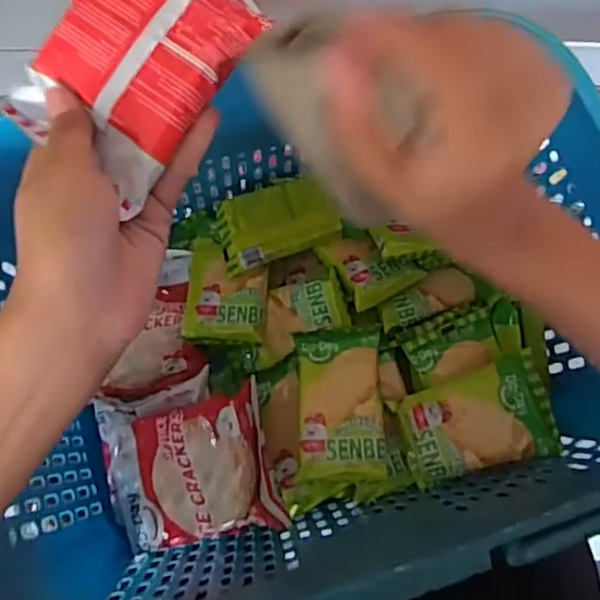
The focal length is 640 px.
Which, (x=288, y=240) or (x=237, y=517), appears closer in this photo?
(x=237, y=517)

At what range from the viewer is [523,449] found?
403mm

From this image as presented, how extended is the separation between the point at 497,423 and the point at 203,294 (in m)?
0.219

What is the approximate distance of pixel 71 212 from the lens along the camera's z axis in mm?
242

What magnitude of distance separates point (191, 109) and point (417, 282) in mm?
252

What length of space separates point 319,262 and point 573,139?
0.199 metres

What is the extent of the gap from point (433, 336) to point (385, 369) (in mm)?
41

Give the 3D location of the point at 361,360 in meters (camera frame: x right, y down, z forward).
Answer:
(0.041, 0.038, 0.434)

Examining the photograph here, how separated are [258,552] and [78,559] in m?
0.100

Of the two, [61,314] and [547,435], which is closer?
[61,314]

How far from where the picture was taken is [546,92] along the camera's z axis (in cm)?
22.0

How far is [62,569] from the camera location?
0.365 meters

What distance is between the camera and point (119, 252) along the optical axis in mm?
266

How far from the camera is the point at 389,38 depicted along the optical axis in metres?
0.187

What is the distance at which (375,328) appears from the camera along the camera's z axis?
440 mm

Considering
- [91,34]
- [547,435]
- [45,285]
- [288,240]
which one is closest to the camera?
[45,285]

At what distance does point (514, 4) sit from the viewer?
0.900 metres

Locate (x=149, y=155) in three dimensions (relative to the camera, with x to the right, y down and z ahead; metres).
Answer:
(-0.065, -0.062, 0.270)

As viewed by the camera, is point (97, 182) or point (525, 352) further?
point (525, 352)

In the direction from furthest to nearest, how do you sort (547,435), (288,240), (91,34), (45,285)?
(288,240), (547,435), (91,34), (45,285)

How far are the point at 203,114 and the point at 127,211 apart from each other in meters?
0.054

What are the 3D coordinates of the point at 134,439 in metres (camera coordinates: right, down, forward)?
(-0.106, 0.087, 0.426)

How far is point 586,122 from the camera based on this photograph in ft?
1.170
